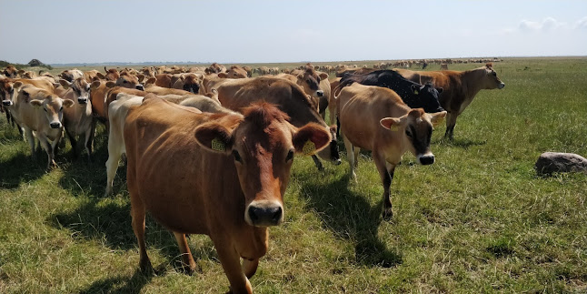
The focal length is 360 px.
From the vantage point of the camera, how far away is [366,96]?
7520mm

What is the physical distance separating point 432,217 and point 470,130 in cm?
736

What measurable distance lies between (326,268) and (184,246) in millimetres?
1813

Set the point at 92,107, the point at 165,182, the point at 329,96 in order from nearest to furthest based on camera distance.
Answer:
the point at 165,182
the point at 92,107
the point at 329,96

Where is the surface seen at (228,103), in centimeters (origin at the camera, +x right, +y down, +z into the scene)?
(-163, -110, 903)

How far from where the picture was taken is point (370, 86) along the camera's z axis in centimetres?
823

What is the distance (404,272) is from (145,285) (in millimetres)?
3107

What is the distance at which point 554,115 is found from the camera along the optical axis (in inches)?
526

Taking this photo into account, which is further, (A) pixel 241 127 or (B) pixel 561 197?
(B) pixel 561 197

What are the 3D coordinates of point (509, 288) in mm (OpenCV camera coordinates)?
(2441, 1593, 4062)

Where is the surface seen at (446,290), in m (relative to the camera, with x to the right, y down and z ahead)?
(1.75, 1.64, 4.10)

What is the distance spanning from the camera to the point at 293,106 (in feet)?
24.6

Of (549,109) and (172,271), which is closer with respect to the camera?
(172,271)

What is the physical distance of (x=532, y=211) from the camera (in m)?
5.71

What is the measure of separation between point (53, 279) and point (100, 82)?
31.4 feet

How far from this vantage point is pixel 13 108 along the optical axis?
10.1 meters

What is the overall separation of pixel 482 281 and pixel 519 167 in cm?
496

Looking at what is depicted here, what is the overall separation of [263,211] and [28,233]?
475 cm

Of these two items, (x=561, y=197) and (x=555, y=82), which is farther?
(x=555, y=82)

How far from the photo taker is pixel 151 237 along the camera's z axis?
526 centimetres

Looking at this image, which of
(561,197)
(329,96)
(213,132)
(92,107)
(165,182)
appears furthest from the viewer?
(329,96)

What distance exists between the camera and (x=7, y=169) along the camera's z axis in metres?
8.29

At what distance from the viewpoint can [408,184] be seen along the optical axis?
7195mm
